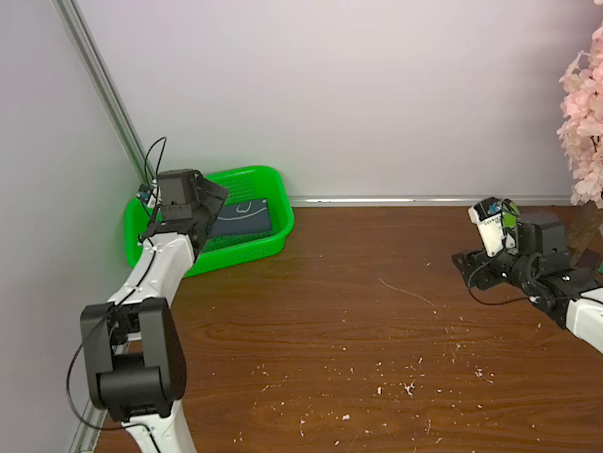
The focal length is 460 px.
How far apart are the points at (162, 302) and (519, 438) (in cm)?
68.6
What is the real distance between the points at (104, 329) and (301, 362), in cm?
48.5
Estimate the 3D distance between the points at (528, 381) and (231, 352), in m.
0.610
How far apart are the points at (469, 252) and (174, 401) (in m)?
0.496
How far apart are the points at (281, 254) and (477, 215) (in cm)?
51.7
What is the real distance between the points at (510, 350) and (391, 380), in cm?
25.6
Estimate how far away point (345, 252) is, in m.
1.125
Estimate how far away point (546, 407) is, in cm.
88.4
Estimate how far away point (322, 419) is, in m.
0.875
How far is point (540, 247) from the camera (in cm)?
65.4
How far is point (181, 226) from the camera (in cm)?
71.6
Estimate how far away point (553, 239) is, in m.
0.648
